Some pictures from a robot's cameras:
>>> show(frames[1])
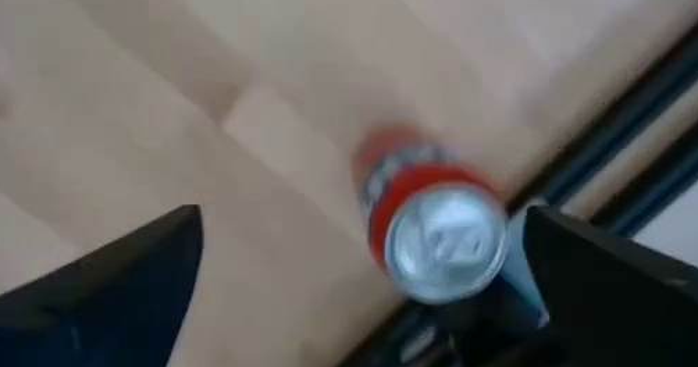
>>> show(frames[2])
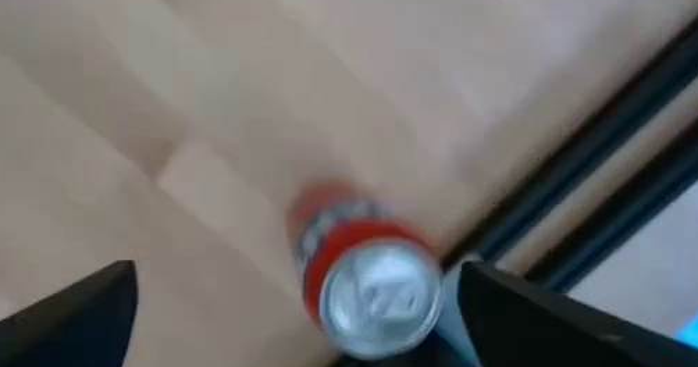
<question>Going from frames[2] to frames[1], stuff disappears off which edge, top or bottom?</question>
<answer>top</answer>
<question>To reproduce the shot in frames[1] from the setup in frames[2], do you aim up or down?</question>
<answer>down</answer>
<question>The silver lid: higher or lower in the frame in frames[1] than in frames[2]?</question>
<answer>higher</answer>
